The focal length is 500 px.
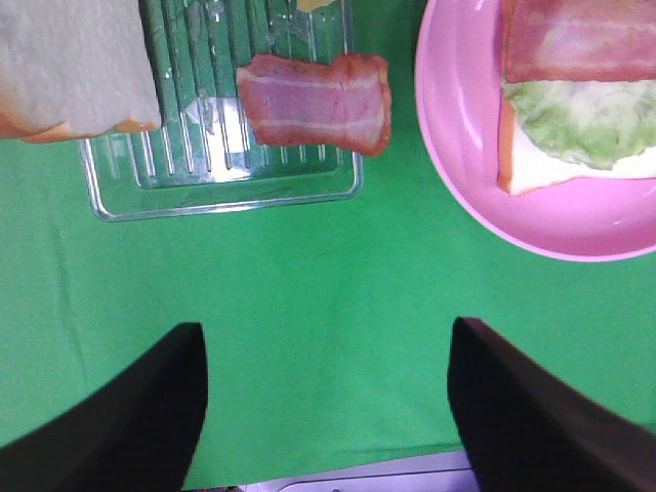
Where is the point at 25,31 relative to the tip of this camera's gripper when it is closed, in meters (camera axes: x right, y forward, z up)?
(-0.102, 0.053, 0.097)

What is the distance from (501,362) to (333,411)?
0.265 meters

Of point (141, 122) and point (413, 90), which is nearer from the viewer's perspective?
point (141, 122)

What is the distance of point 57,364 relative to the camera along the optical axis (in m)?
0.320

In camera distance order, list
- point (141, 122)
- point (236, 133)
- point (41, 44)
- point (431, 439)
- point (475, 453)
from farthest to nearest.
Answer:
point (431, 439)
point (236, 133)
point (141, 122)
point (41, 44)
point (475, 453)

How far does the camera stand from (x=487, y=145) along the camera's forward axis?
293mm

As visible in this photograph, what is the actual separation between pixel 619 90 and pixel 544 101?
0.041 m

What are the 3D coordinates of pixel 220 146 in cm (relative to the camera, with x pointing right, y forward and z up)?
(-6.0, 29.0, 4.4)

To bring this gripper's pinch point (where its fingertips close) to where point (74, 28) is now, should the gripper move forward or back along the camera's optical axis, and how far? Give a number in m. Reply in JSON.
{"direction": "forward", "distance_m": 0.080}

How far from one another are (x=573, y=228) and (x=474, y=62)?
11.4cm

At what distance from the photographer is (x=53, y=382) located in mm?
323

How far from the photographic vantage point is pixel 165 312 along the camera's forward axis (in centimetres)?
31.5

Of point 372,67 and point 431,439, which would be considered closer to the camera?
point 372,67

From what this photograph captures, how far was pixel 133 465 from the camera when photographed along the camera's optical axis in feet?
0.255

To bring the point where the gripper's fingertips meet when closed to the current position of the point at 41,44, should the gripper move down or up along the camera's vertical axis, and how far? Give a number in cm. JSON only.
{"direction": "up", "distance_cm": 9.5}

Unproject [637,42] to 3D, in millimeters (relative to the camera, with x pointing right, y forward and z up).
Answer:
(156, 257, 91)

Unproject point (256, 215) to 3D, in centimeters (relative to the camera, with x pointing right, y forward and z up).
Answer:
(-4.1, 30.2, 0.5)

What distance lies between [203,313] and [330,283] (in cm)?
8.1

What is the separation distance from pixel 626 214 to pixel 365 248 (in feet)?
0.513

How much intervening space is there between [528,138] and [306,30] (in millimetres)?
133

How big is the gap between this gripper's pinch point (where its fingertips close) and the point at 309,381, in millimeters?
224

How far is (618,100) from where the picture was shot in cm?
26.9

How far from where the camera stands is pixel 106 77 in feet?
0.732

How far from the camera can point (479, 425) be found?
0.103 m

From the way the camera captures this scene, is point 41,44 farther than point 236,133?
No

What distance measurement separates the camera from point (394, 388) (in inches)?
13.28

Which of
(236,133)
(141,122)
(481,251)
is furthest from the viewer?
(481,251)
